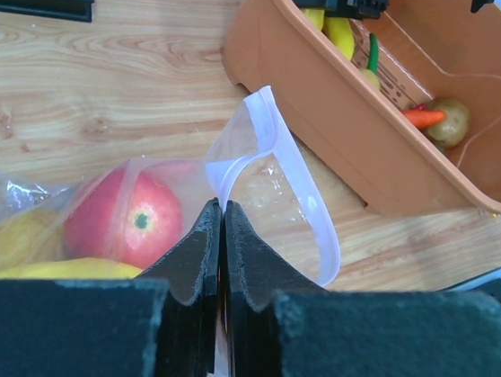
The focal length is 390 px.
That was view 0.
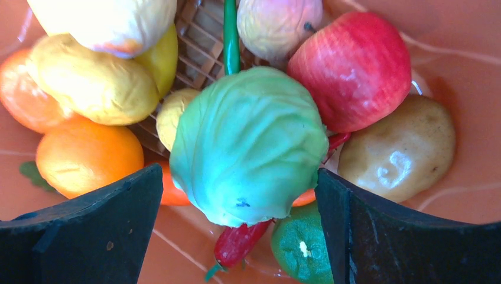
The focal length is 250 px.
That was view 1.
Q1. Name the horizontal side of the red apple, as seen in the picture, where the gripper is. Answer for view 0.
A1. Right.

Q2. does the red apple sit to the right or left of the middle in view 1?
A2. Right.

